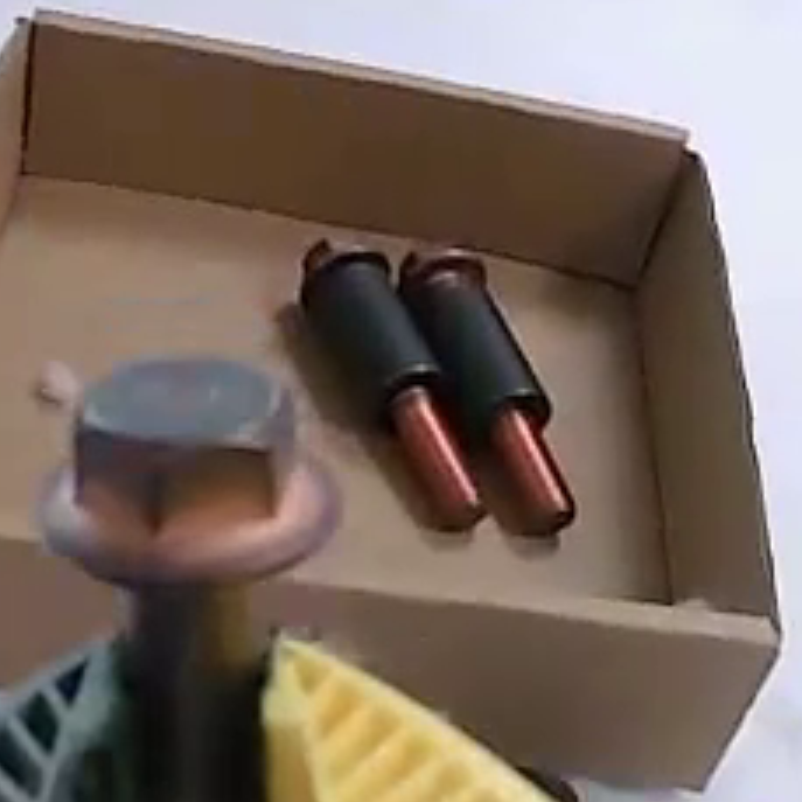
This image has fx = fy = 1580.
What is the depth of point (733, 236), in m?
0.446
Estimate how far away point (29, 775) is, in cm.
11.0
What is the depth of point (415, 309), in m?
0.359
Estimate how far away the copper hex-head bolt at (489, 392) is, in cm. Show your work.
Actual span ≈ 2.0 cm
Edge pixels: (450, 412), (531, 371)
Span in the image = sqrt((531 - 450)^2 + (412 - 371)^2) = 91 px
Distance from the camera = focal length * actual span / span in the image = 1580 * 2.0 / 91 = 34.7 cm
